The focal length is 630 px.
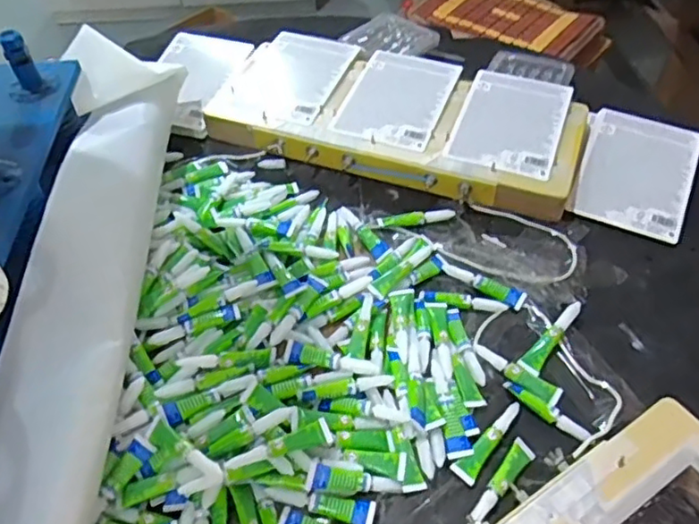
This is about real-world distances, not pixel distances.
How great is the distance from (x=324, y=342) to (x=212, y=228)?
0.182 m

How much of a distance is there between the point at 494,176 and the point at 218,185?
0.983ft

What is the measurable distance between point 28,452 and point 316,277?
0.271 m

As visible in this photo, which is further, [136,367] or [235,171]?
[235,171]

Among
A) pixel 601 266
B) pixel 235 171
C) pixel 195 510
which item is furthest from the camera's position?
pixel 235 171

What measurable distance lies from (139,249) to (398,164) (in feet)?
0.925

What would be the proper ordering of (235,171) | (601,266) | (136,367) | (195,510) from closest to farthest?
(195,510) → (136,367) → (601,266) → (235,171)

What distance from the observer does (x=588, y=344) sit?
569mm

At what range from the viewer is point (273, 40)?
2.680ft

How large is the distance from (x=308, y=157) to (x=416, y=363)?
0.977 ft

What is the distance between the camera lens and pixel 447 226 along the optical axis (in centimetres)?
66.1

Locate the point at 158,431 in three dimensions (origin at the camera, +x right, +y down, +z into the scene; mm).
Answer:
(-150, 133, 491)

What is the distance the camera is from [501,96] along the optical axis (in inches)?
29.18

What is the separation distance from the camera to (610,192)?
2.192 feet

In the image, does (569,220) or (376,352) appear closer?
(376,352)

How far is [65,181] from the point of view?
1.740 feet

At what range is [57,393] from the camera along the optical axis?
45.1 cm

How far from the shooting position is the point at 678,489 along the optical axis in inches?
17.81

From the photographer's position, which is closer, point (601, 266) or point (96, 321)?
point (96, 321)

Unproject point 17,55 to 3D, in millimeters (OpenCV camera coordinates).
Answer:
(-296, -184, 558)

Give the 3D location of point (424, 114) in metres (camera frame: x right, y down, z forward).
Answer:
(0.086, -0.169, 0.717)

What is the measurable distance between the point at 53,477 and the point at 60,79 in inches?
14.67

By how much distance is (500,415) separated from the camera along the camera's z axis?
0.519m
